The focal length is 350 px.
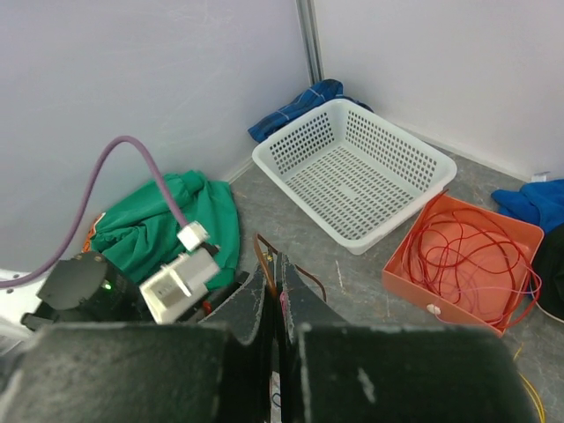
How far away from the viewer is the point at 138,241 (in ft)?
2.266

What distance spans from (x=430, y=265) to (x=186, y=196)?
0.514 metres

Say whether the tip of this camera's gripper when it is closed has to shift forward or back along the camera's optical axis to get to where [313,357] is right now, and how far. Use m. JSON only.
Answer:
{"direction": "back", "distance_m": 0.114}

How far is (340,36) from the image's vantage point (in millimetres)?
825

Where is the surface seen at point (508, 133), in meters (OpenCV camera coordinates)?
(0.446, -0.155, 0.668)

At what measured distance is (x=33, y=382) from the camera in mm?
30

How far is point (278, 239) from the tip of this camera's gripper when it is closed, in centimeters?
57.9

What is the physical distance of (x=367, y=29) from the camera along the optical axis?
0.756 m

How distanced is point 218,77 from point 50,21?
0.330 m

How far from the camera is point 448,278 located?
59.0 centimetres

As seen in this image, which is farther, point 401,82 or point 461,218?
point 401,82

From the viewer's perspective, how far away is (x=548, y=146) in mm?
628

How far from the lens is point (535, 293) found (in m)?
0.529

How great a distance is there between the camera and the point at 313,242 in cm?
70.2

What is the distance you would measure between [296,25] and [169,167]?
0.473 meters

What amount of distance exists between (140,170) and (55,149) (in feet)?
0.572

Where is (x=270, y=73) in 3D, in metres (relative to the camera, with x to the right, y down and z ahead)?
(-0.026, -0.354, 0.876)

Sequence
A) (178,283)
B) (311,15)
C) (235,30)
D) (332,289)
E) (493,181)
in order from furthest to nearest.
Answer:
(311,15), (235,30), (493,181), (332,289), (178,283)

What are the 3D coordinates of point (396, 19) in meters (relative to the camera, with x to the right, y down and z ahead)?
(0.233, -0.389, 0.688)

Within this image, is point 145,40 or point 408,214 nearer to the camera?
point 408,214

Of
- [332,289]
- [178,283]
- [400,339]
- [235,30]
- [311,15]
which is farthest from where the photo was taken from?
[311,15]

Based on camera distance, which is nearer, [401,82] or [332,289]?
[332,289]

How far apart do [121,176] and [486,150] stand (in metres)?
0.789

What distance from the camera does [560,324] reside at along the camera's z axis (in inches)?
20.24

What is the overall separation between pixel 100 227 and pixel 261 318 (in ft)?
2.436

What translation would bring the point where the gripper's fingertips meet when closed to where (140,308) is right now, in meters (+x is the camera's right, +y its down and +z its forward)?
(-0.134, 0.073, 0.183)

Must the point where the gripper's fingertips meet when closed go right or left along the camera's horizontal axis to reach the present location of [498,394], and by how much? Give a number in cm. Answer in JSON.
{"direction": "right", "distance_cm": 2.1}
